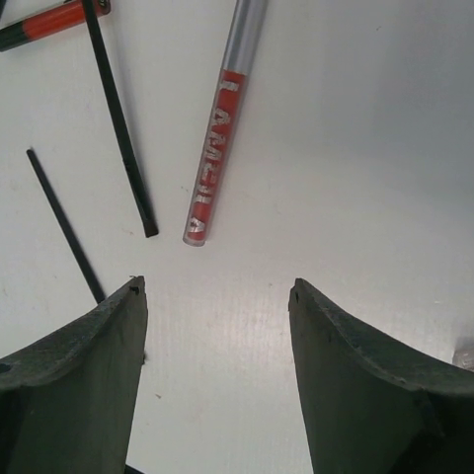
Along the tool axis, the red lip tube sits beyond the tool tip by 19.2 centimetres.
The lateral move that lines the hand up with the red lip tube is 11.8 centimetres to the left.
